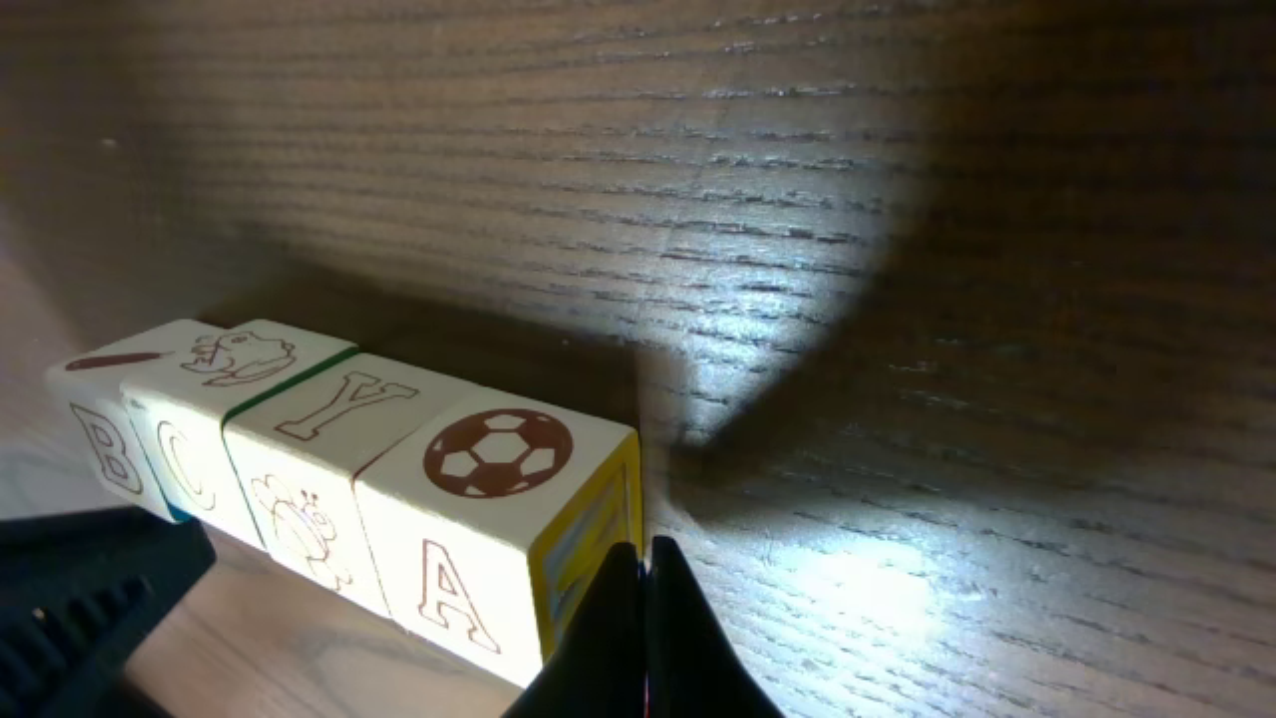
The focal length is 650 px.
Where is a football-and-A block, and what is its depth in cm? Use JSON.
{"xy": [435, 491], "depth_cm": 8.7}
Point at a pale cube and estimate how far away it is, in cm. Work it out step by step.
Position in the image: (242, 361)
Endpoints: (174, 503), (260, 321)
Size in the image = √((260 − 174)² + (503 − 321)²) = 201 px
Real size ≈ 3.9 cm
Depth = focal length × real size ÷ size in the image = 650 × 3.9 ÷ 201 = 12.6 cm
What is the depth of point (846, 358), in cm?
7.8
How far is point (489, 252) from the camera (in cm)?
9.8
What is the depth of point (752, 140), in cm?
7.2
